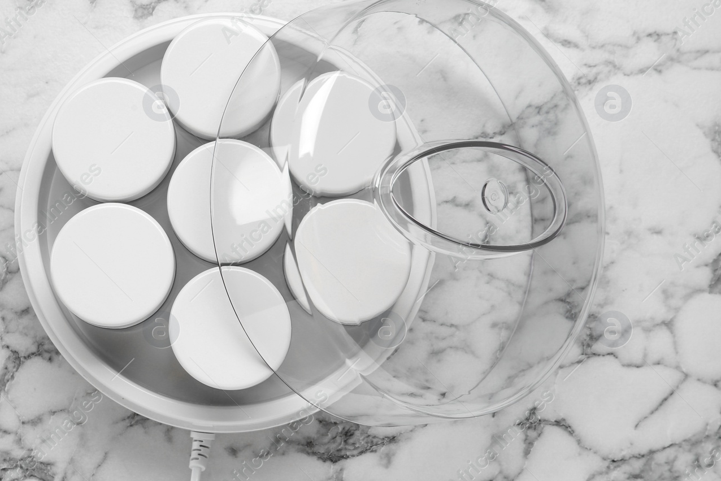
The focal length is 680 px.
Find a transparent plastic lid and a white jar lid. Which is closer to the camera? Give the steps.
Transparent plastic lid: at (416, 208), depth: about 33.2 cm
White jar lid: at (112, 265), depth: about 41.7 cm
Comparison: 33.2 < 41.7
Closer to the camera: transparent plastic lid
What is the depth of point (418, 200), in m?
0.338
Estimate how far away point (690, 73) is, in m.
0.538
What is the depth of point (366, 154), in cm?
32.6
